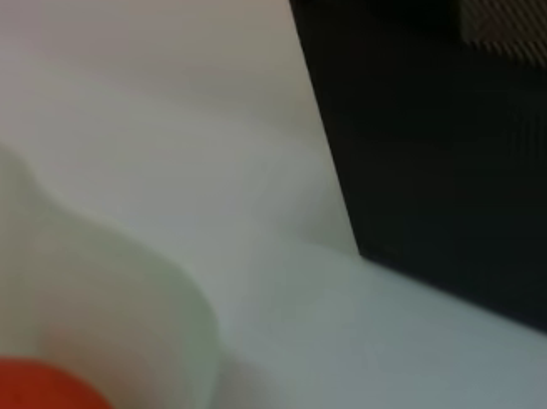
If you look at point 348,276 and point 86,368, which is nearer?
point 86,368

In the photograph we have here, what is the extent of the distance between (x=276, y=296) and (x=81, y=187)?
0.231ft

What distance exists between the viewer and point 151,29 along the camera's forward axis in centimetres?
32.5

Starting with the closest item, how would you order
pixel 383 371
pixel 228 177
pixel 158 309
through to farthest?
pixel 158 309
pixel 383 371
pixel 228 177

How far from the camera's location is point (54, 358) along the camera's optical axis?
0.247 metres

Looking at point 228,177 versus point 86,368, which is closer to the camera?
point 86,368

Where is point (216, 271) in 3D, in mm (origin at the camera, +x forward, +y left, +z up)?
(282, 16, -19)

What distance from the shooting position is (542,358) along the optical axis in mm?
253

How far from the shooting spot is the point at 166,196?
0.972 ft

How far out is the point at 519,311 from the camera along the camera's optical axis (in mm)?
249

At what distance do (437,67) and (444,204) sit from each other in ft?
0.168

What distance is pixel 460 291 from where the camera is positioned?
0.840 feet

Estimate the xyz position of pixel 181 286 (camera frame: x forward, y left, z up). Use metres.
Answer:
(0.223, 0.020, -0.018)

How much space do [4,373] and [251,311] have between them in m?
0.071

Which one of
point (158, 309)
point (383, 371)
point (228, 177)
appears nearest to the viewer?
point (158, 309)

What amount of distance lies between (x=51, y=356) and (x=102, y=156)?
0.078 meters

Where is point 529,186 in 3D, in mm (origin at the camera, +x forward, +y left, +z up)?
(195, -49, 4)

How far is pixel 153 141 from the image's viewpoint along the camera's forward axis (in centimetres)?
30.6

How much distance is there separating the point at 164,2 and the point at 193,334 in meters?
0.143

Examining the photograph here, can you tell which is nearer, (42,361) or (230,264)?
(42,361)

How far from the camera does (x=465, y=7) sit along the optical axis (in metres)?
0.269

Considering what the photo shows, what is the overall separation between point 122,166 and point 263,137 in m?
0.042

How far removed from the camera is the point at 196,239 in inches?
11.34
